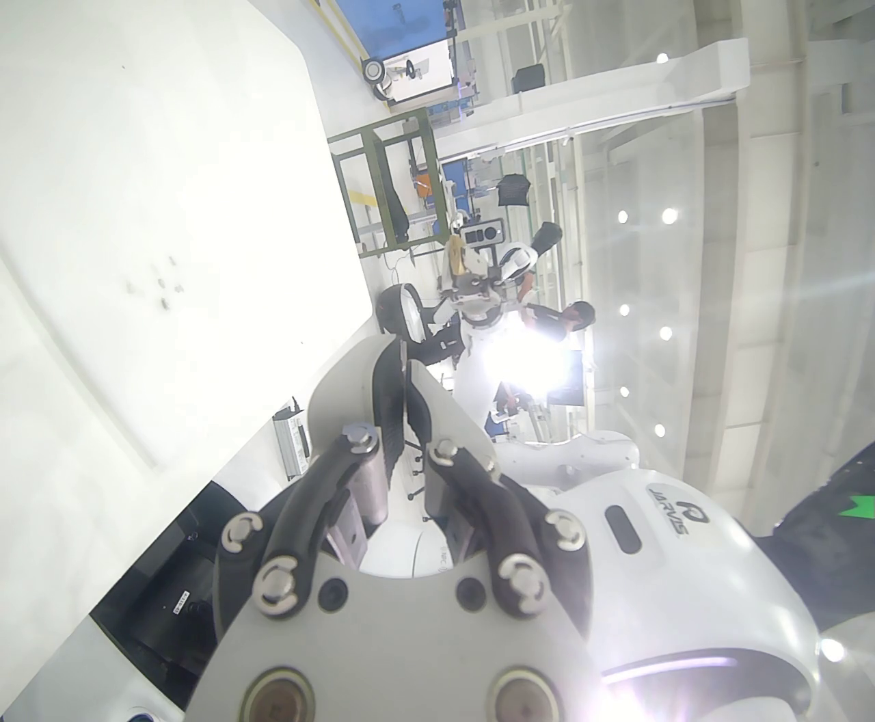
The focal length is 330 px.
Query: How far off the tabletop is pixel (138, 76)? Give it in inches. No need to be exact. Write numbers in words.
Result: zero inches
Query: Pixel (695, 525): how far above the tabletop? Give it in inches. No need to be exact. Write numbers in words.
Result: nineteen inches
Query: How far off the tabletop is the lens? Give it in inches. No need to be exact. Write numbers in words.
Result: eleven inches
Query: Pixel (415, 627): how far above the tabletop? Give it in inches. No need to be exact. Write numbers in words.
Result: ten inches
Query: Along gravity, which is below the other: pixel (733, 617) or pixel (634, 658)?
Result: pixel (634, 658)
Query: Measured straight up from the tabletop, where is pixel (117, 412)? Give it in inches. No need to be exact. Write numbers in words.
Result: zero inches
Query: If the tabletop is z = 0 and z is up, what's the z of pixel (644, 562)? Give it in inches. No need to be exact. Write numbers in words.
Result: sixteen inches
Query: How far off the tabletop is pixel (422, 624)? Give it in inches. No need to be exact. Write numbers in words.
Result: ten inches
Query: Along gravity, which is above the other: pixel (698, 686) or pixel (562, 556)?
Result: pixel (698, 686)
